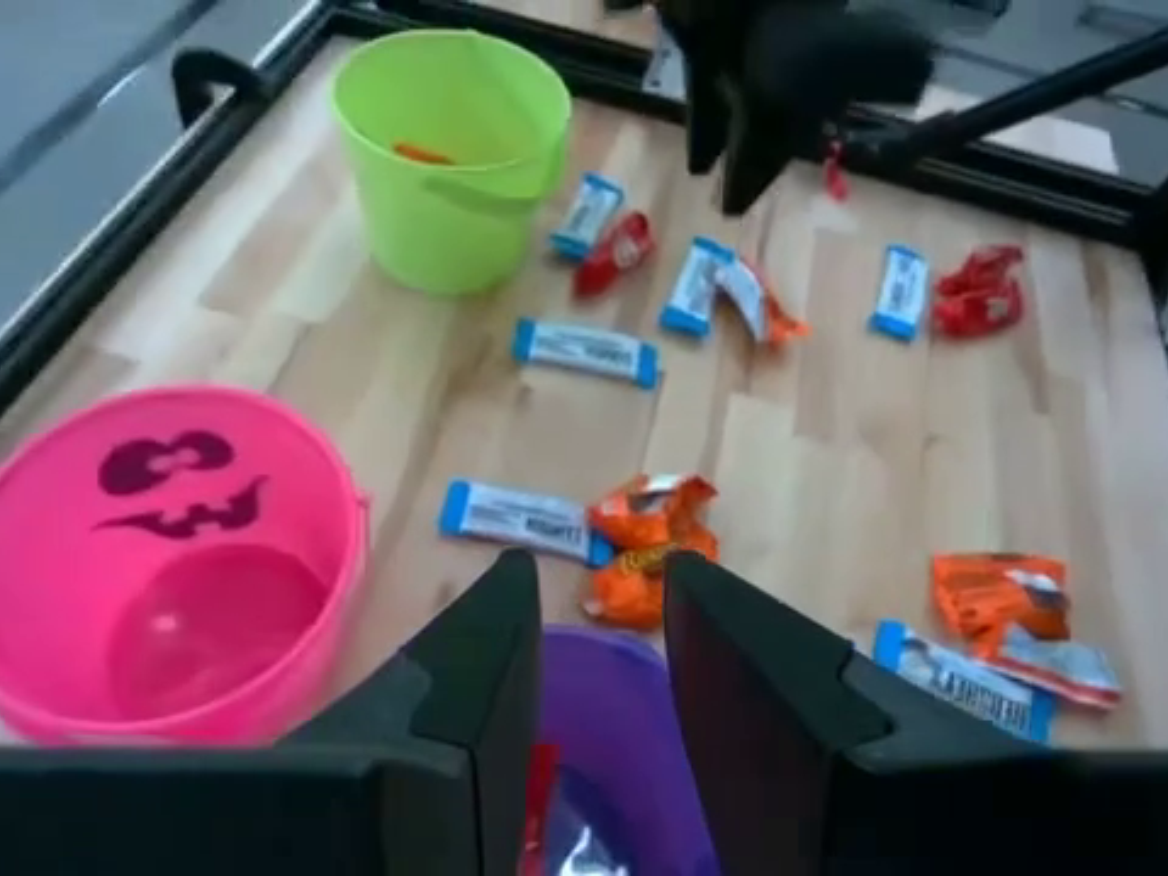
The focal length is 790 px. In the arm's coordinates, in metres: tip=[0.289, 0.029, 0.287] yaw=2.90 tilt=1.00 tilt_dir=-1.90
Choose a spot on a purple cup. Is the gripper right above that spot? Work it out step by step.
Purple cup: pixel (609, 714)
Spot straight below the gripper: below the picture
Offset right in the picture: about 0.048 m
Offset up in the picture: about 0.056 m
Picture right, in the arm's axes = (cos(yaw), sin(yaw)) = (cos(2.90), sin(2.90)) = (-0.971, 0.239)
Picture up, in the arm's axes = (-sin(yaw), cos(yaw)) = (-0.239, -0.971)
Move = offset right * picture right + offset up * picture up = 0.048 * (-0.971, 0.239) + 0.056 * (-0.239, -0.971) = (-0.060, -0.043) m
Target = tip + move = (0.289, 0.029) + (-0.060, -0.043) = (0.229, -0.014) m
Distance to move = sqrt((-0.060)^2 + (-0.043)^2) = 0.074 m
Lined up (within 0.02 m)? 0.074 >= 0.02, so no
